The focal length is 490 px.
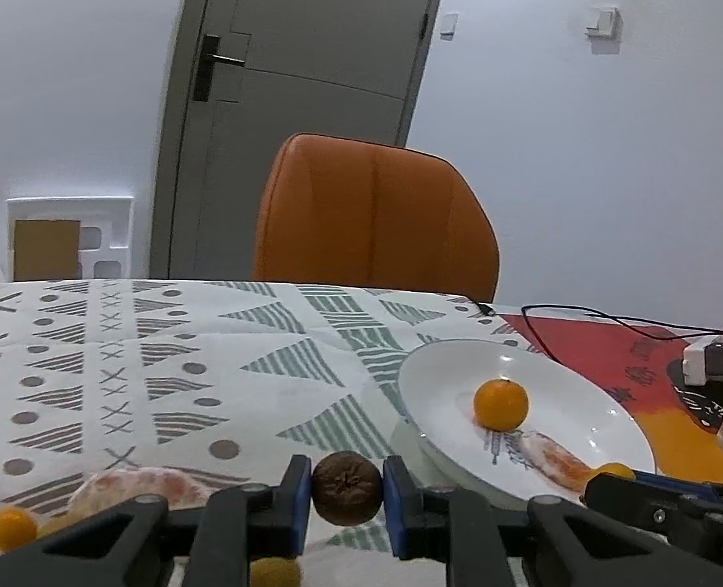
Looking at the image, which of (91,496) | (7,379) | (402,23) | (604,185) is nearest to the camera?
(91,496)

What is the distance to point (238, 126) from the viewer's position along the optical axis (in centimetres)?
155.4

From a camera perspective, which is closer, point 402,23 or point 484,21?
point 484,21

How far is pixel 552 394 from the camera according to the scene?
0.39 meters

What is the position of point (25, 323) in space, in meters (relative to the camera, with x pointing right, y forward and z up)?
(-0.292, 0.348, -0.017)

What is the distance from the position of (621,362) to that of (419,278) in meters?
0.42

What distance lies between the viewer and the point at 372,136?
175.2cm

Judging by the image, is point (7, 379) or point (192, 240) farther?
point (192, 240)

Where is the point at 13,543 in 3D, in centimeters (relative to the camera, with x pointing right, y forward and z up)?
(-16.2, 15.8, -11.0)

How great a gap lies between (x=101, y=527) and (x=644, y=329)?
85.1 centimetres

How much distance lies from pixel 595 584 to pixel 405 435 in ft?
0.91

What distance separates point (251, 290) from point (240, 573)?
1.478 feet

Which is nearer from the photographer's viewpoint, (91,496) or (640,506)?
(640,506)

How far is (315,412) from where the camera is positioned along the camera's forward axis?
330 millimetres

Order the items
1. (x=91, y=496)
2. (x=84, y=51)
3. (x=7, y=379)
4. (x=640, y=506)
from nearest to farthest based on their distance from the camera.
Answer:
(x=640, y=506)
(x=91, y=496)
(x=7, y=379)
(x=84, y=51)

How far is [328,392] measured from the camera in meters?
0.36

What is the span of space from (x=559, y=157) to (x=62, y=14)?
156.0 cm

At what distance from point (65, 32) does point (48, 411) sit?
151.9 cm

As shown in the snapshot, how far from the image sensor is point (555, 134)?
44.54 inches

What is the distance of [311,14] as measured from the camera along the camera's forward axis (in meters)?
1.48

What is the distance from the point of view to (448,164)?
91.8 centimetres

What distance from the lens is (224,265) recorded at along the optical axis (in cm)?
172.5

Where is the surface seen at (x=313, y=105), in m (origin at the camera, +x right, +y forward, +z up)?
(-0.166, 1.622, 0.669)
